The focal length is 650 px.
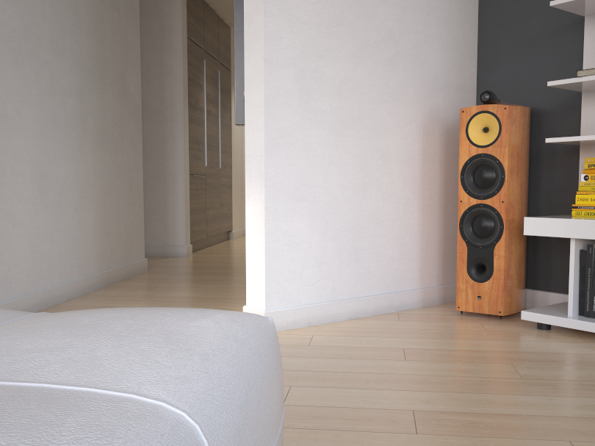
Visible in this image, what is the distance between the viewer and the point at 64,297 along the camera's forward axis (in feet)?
11.8

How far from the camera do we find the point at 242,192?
8398mm

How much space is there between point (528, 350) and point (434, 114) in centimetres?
142

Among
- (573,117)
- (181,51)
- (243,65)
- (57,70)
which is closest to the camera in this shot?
(243,65)

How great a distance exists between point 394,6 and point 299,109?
0.79 m

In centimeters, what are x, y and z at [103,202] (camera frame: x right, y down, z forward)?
(-124, -13, 416)

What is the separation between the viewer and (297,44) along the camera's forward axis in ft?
9.40

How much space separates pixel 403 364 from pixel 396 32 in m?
1.71

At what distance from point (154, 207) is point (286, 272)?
3.34 metres

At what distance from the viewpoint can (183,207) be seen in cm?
592

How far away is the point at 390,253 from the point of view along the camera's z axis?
10.8 feet

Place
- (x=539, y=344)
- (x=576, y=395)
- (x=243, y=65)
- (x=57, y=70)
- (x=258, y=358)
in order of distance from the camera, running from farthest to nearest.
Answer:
(x=57, y=70), (x=243, y=65), (x=539, y=344), (x=576, y=395), (x=258, y=358)

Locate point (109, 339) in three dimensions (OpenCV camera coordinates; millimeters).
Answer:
(-247, 152, 849)

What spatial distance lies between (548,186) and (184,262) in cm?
314

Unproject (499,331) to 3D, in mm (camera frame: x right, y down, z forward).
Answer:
(891, 476, 2858)

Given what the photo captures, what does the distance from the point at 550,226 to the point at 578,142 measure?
0.46 meters

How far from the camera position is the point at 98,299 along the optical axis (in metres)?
3.67

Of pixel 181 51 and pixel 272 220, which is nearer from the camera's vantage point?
pixel 272 220

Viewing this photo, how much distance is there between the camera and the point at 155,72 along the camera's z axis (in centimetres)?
589

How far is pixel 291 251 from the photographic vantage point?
289cm

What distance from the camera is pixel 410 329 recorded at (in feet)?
9.48

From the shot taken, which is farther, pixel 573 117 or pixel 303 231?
pixel 573 117

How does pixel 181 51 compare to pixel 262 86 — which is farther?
pixel 181 51
